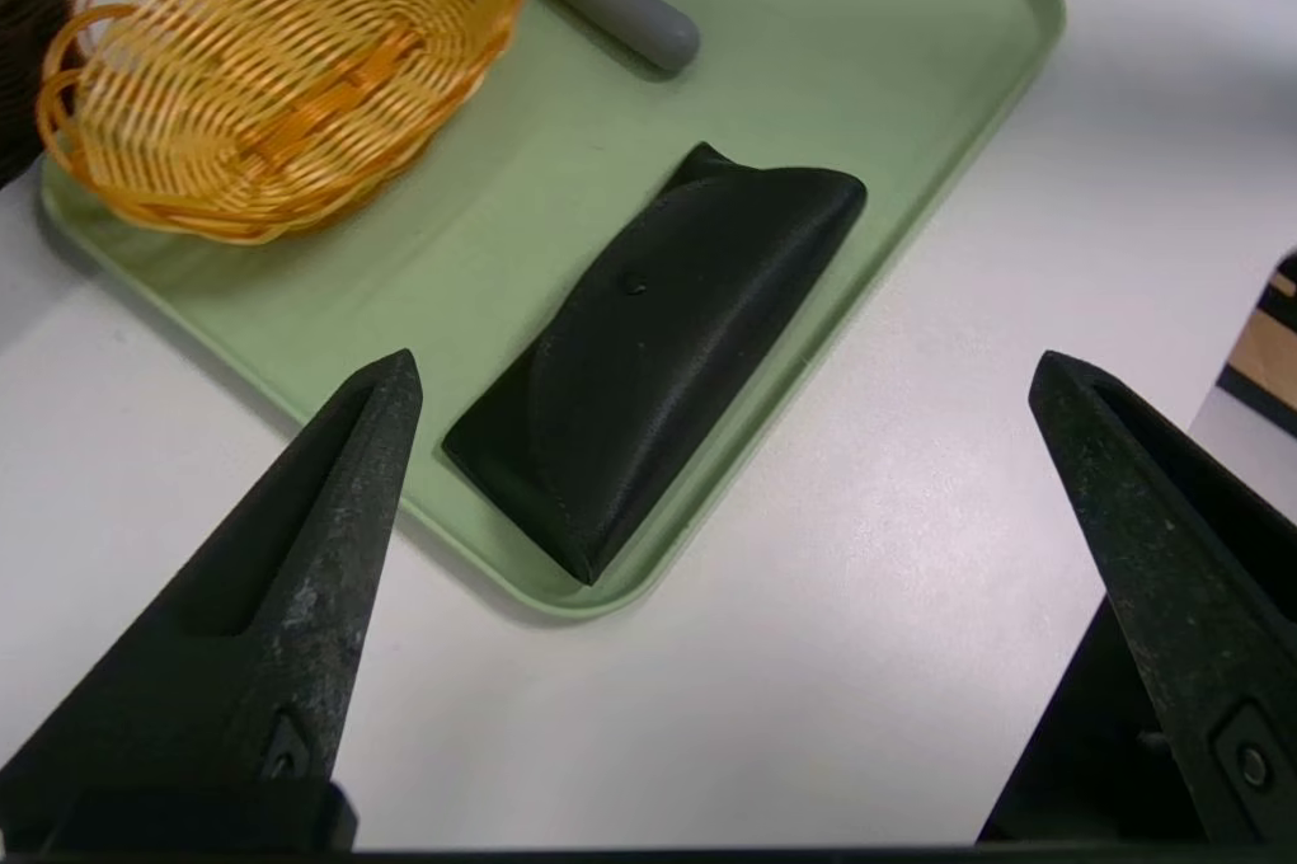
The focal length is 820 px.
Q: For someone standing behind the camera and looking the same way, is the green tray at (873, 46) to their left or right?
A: right
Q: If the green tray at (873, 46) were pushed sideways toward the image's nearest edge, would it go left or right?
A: right
